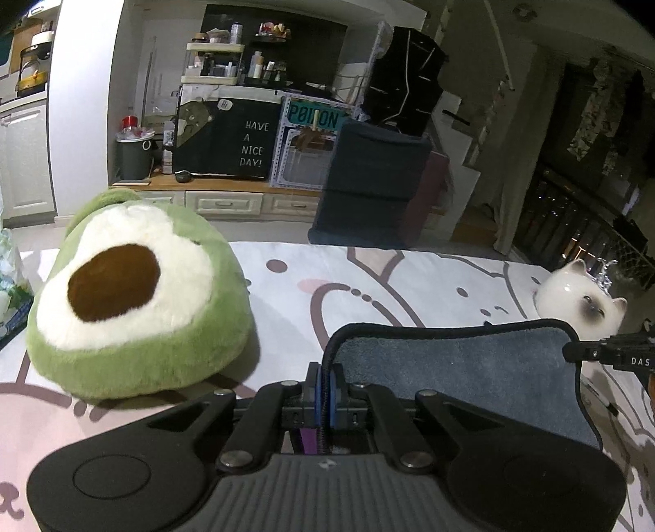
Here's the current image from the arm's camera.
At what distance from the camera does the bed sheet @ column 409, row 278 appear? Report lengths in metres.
0.391
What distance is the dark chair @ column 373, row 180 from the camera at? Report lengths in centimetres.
99.7
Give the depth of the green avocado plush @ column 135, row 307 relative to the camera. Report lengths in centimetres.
14.8
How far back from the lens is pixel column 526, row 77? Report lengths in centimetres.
183.9
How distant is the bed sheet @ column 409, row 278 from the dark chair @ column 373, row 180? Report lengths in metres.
0.719
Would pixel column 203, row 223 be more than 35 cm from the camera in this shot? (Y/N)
N
